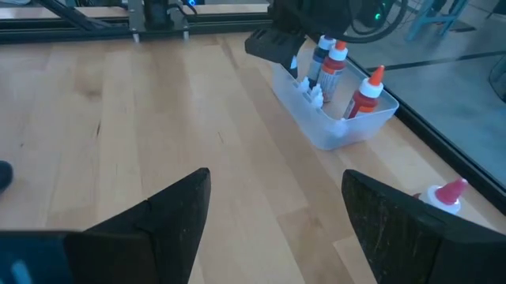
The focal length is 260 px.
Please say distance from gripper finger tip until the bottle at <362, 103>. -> ~29.7 cm.
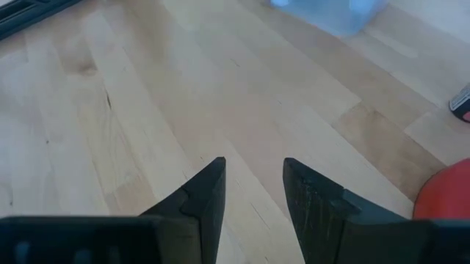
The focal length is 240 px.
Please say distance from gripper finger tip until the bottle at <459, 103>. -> ~23.1 cm.
